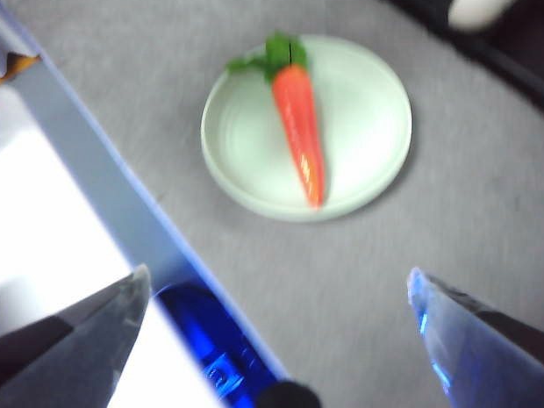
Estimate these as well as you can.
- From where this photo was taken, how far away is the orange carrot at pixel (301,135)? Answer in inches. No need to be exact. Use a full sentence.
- The range from the camera to the orange carrot at pixel (301,135) is 14 in.
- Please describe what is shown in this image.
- An orange carrot with a green top lies on a round, pale green plate on a grey surface, with gripper fingers visible at the lower edges of the view.
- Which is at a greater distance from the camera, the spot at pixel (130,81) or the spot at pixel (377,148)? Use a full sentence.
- Between the spot at pixel (130,81) and the spot at pixel (377,148), the greater distance from the camera belongs to the spot at pixel (130,81).
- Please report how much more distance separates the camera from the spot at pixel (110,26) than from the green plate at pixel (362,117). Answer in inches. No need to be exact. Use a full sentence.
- From the viewpoint, the spot at pixel (110,26) is farther than the green plate at pixel (362,117) by approximately 3 in.
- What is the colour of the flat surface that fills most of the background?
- Grey
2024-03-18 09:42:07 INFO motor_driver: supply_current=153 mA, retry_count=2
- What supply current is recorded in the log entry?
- The recorded supply current is 153 mA.
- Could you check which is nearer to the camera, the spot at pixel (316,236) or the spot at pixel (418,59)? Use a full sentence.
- For the spot at pixel (316,236) versus the spot at pixel (418,59), closer to the camera is the spot at pixel (316,236).
